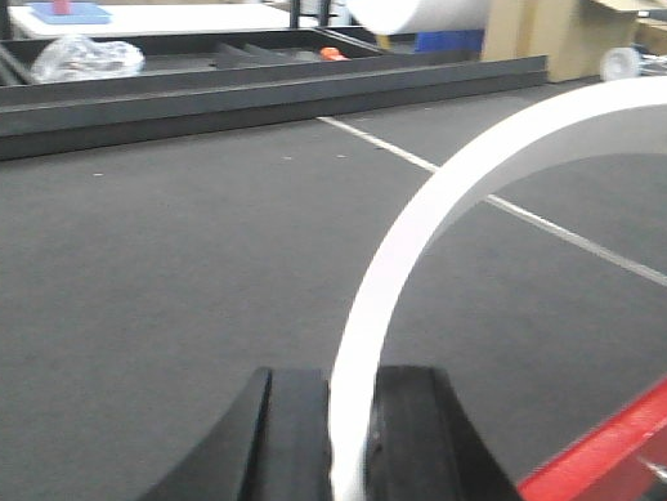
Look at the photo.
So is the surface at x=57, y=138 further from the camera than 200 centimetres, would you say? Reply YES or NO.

NO

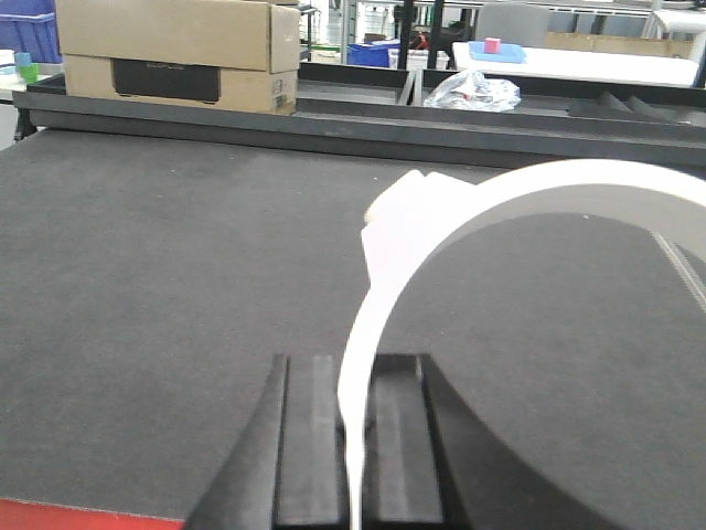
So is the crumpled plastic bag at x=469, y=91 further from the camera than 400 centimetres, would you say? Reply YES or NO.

NO

